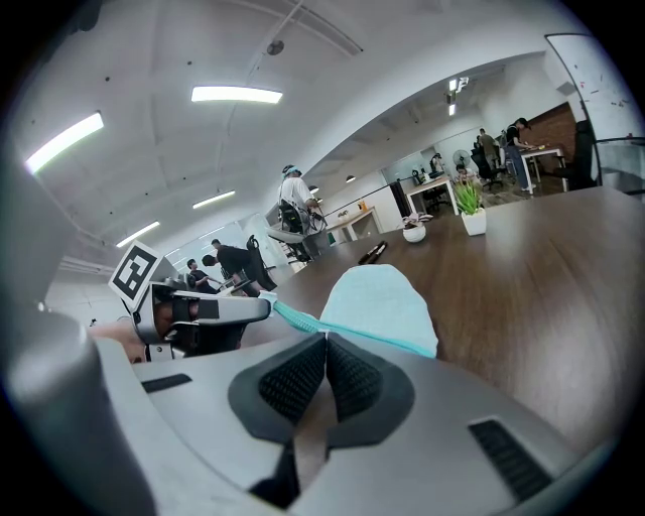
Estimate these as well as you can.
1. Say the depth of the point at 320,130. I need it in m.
I'd say 2.549 metres.
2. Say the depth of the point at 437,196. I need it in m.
3.041 metres, roughly.
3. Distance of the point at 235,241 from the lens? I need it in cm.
I'd say 483.9 centimetres.
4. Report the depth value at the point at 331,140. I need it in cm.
Depth: 255.3 centimetres.
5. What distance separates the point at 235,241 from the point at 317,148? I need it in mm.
It comes to 4025 millimetres.
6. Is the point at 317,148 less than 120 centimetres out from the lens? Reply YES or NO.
NO
